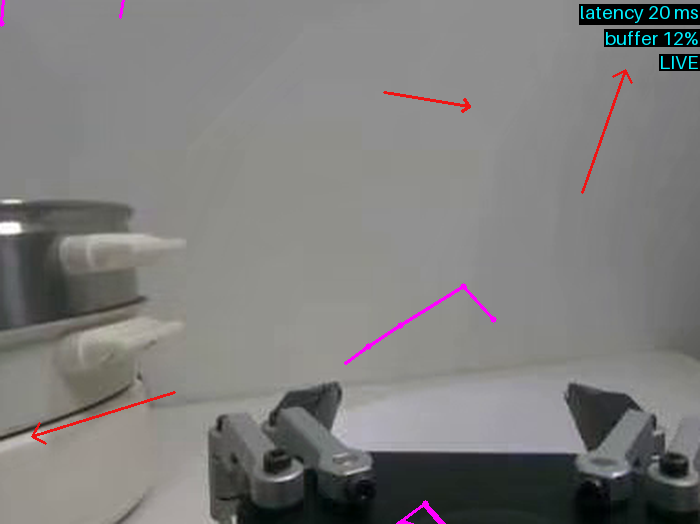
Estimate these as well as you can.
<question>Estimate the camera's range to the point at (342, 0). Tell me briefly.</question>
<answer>It's about 69.7 centimeters away.</answer>
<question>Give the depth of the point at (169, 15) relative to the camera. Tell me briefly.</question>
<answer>The point at (169, 15) sits about 72.1 centimeters away.</answer>
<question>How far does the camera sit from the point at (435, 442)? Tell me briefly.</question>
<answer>The depth is 49.7 centimeters.</answer>
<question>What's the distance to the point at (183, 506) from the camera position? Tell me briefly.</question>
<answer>Maybe 45.7 centimeters.</answer>
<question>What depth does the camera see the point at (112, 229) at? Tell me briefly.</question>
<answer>It's roughly 44.1 centimeters from the lens.</answer>
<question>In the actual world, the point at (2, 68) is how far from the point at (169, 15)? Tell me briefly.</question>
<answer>The distance is about 20.7 centimeters.</answer>
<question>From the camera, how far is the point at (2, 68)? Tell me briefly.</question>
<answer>Maybe 75.3 centimeters.</answer>
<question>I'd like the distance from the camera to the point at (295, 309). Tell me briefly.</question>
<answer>Its depth is about 73.8 centimeters.</answer>
